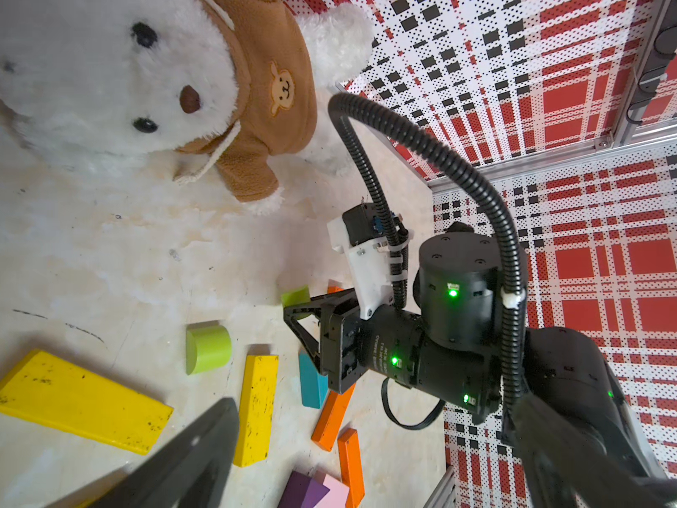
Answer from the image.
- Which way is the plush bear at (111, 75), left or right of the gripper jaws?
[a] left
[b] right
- a
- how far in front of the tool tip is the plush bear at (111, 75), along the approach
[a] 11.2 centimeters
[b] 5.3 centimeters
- a
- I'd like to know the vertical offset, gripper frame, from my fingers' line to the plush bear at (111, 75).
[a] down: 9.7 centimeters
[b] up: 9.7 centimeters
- b
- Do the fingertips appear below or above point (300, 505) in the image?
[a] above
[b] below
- a
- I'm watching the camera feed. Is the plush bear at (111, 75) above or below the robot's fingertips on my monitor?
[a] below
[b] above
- b
